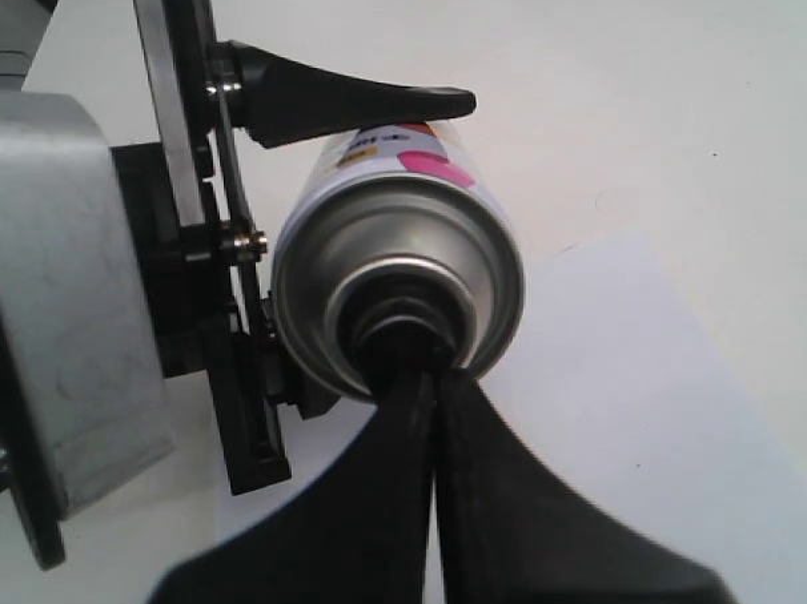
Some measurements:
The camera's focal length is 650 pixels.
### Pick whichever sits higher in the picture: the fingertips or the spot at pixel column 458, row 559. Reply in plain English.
In the picture, the fingertips appear higher than the spot at pixel column 458, row 559.

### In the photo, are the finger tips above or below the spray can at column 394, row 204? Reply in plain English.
The finger tips appear below the spray can at column 394, row 204 in the photo.

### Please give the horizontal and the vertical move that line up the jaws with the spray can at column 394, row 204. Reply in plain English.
0.8 centimeters to the left and 3.6 centimeters up in the tool frame.

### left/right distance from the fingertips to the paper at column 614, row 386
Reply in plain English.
Just about 8.2 centimeters to the right.

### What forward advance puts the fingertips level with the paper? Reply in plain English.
Something like 14.6 centimeters.

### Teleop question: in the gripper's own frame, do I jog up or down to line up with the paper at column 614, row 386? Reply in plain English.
To aim directly at the paper at column 614, row 386, the end effector must shift, in its own frame, down.

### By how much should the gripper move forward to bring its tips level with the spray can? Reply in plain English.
About 3.9 centimeters, forward only.

